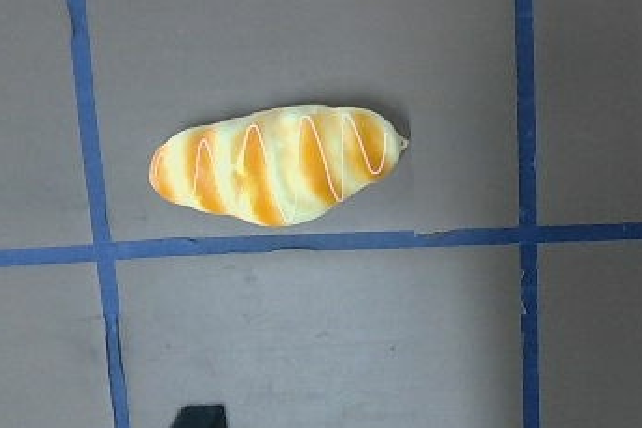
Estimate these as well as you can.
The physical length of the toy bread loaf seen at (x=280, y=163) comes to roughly 13.5 cm.
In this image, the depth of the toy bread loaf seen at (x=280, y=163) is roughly 44.8 cm.
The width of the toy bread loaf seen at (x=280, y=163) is 6.1 cm.
